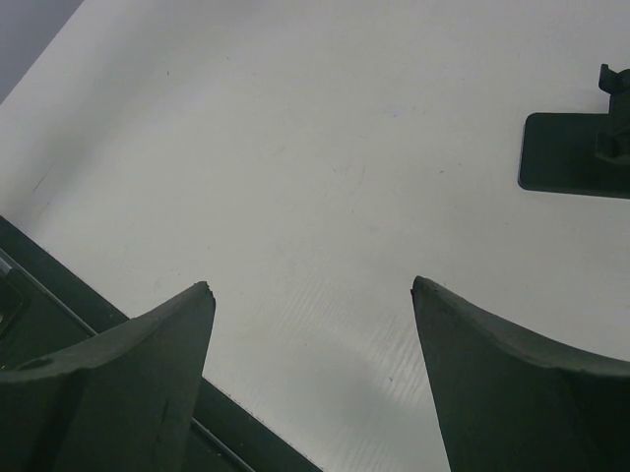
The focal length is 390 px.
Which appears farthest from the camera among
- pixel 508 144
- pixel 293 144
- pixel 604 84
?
pixel 293 144

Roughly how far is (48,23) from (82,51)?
7.01 inches

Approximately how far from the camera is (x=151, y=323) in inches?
3.92

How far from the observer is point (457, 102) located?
0.35 m

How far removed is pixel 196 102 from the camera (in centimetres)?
46.2

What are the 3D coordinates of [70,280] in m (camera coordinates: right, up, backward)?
(-0.276, -0.044, -0.427)

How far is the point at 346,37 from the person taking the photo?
0.42 metres

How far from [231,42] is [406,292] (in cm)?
38.3

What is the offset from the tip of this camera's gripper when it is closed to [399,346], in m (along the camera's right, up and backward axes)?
(0.065, -0.064, -0.147)

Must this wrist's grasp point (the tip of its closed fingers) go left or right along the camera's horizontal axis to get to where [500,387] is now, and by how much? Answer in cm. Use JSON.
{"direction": "right", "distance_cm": 3.9}

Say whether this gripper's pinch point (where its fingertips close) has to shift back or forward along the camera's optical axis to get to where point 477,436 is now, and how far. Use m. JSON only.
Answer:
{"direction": "back", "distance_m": 0.059}

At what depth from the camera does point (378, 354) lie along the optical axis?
0.30 metres

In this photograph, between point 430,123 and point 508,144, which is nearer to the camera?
point 508,144

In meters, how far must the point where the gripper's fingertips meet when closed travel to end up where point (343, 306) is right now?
0.18

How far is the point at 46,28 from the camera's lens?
67.8 centimetres

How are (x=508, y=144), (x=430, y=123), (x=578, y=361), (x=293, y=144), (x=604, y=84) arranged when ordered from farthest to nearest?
1. (x=293, y=144)
2. (x=430, y=123)
3. (x=508, y=144)
4. (x=604, y=84)
5. (x=578, y=361)

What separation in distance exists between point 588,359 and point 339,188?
30.0cm

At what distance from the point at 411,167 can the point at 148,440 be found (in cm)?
30.6

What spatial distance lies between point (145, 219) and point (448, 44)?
1.203 ft

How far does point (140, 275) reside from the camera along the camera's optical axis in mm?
397

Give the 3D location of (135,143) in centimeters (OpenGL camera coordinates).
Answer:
(-22.4, 12.2, -47.2)

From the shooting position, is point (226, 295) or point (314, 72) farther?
point (314, 72)

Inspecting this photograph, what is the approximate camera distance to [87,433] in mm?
68

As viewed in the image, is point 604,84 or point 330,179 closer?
point 604,84

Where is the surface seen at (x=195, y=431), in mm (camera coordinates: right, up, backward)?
(-101, -160, -320)

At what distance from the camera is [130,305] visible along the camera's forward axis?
38.8 centimetres

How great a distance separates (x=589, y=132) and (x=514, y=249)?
4.43 inches
